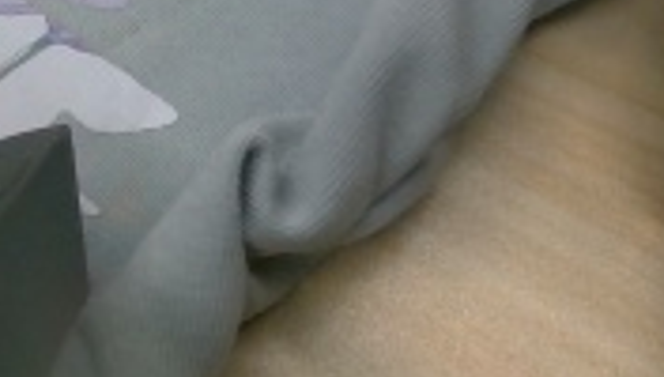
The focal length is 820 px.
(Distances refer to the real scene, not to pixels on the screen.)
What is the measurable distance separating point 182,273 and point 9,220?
1.8 centimetres

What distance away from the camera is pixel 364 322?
0.10 meters

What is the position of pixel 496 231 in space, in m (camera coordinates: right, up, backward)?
(0.021, -0.005, -0.106)

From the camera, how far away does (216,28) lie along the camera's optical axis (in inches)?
4.54

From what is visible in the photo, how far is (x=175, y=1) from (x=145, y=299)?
0.05 m

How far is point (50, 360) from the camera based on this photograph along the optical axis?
0.265 ft

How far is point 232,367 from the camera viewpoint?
0.10 meters

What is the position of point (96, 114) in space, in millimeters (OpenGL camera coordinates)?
(-32, 10, -110)

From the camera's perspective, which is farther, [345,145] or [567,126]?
[567,126]

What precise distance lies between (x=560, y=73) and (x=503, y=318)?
3.7 centimetres

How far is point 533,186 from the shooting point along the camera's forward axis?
10.9 centimetres

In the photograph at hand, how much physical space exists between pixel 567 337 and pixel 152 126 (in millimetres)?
59

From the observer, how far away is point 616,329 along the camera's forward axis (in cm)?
10.1

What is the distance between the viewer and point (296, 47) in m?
0.11

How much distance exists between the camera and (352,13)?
11.6cm

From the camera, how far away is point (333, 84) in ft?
0.37

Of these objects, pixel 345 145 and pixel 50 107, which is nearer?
pixel 345 145

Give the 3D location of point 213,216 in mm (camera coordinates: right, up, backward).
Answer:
(-12, -3, -85)

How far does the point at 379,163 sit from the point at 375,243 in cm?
1.1

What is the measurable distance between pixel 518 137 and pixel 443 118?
0.043ft
